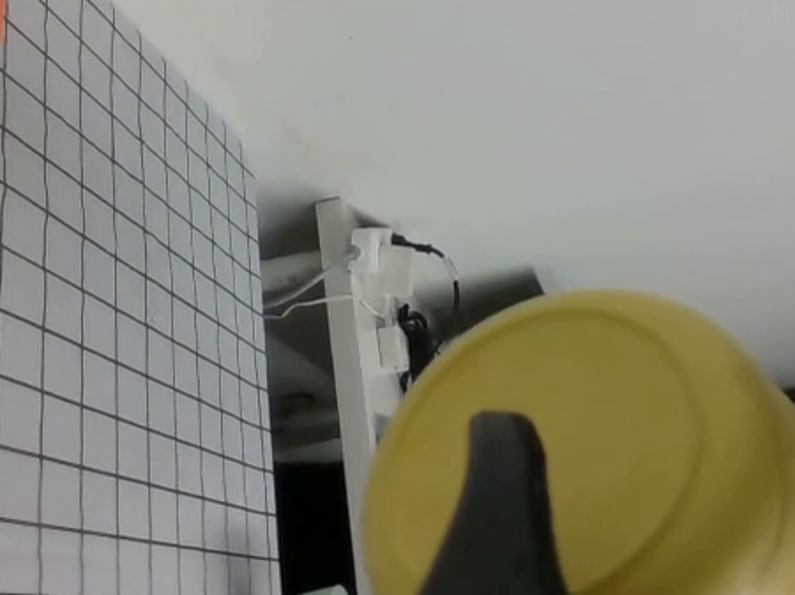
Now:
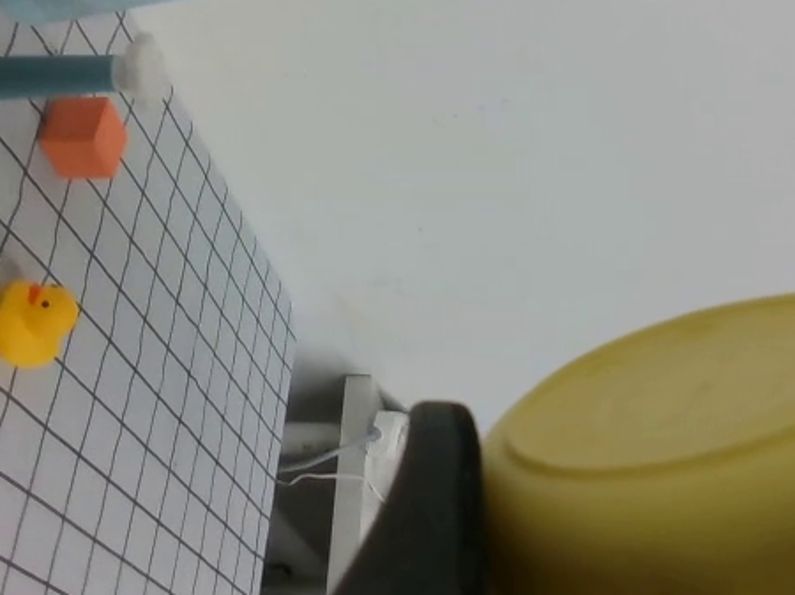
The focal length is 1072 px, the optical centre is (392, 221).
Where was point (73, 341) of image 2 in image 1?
[6, 219]
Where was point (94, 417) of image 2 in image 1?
[50, 290]
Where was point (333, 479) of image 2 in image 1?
[323, 303]
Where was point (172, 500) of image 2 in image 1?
[157, 354]
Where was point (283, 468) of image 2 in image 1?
[271, 303]
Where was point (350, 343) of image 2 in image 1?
[310, 169]
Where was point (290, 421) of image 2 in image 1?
[269, 257]
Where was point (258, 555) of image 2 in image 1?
[260, 386]
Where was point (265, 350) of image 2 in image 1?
[223, 193]
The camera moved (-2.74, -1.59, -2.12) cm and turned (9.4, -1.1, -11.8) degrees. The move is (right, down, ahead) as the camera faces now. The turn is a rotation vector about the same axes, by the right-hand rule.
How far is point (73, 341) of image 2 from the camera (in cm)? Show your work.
In image 1: (6, 219)
Lens distortion: small
Without the rotation = (6, 219) rotated by (-9.4, 1.1, 11.8) degrees = (17, 317)
Parallax in x = 17 - 73 = -56 px
Pixels from centre = 17 - 392 = -375 px
Depth = (focal length * move right - pixels from centre * move ahead) / parallax = (1072 * (-2.74) - (-375) * (-2.12)) / (-56) = (-2937.28 - 795) / (-56) = -3732.28 / (-56) = 66.6 cm
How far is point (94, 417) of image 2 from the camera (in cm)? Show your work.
In image 1: (50, 290)
Lens distortion: small
Without the rotation = (50, 290) rotated by (-9.4, 1.1, 11.8) degrees = (41, 397)
Parallax in x = 41 - 94 = -53 px
Pixels from centre = 41 - 392 = -351 px
Depth = (focal length * move right - pixels from centre * move ahead) / parallax = (1072 * (-2.74) - (-351) * (-2.12)) / (-53) = (-2937.28 - 744.12) / (-53) = -3681.4 / (-53) = 69.5 cm
